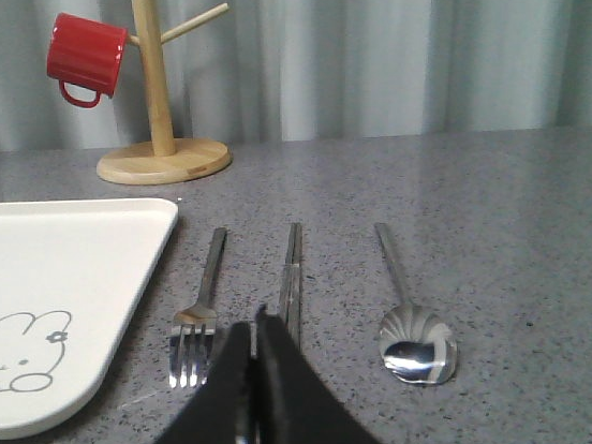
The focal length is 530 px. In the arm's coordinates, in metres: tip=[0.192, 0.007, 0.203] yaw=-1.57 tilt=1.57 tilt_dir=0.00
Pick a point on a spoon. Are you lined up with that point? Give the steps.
Spoon: pixel (412, 339)
Where the gripper would land if it went straight down: below the image
Error right in the image ≈ 0.070 m
Error up in the image ≈ 0.129 m
Image right, in the arm's axes = (cos(yaw), sin(yaw)) = (cos(-1.57), sin(-1.57)) = (0.001, -1.000)
Image up, in the arm's axes = (-sin(yaw), cos(yaw)) = (1.000, 0.001)
Move = error right × image right + error up × image up = 0.070 × (0.001, -1.000) + 0.129 × (1.000, 0.001) = (0.129, -0.070) m
New position = tip + move = (0.192, 0.007) + (0.129, -0.070) = (0.321, -0.063) m
Distance to move = √(0.129² + (-0.070)²) = 0.147 m
Lined up (within 0.02 m)? 0.147 ≥ 0.02, so no
